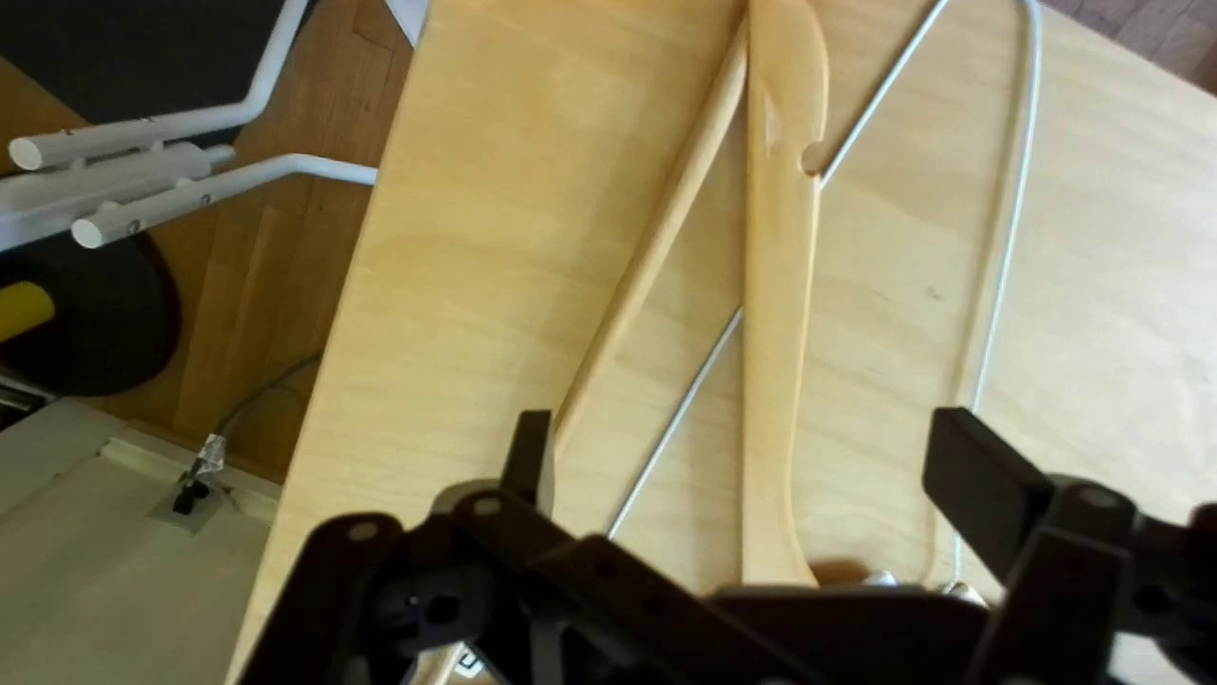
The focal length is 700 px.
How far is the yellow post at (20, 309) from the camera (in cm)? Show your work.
Physical size ≈ 6.2 cm
Edge pixels: (9, 285), (29, 328)
Size in pixels = √((29 - 9)² + (328 - 285)²) = 47 px
Distance from the camera = focal length · physical size / size in pixels = 700 · 6.2 / 47 = 92.3 cm
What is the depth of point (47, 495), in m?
0.990
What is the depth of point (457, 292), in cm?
22.1
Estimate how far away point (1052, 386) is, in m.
0.225
